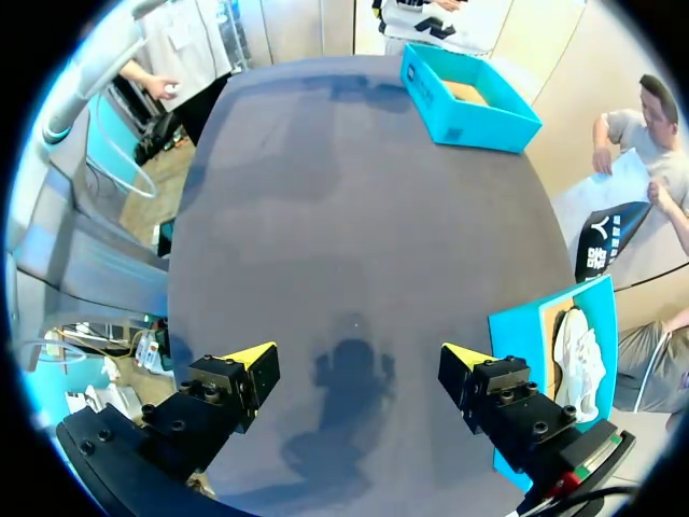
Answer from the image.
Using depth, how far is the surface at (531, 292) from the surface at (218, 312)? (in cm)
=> Best guess: 63.5 cm.
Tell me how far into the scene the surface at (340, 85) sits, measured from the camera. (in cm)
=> Maybe 53.7 cm.
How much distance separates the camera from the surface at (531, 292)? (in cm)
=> Close to 38.5 cm.
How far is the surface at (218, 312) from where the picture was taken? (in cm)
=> The camera is 35.6 cm from the surface at (218, 312).
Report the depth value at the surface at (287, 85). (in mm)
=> Estimated at 541 mm.
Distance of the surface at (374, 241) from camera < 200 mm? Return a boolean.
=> False
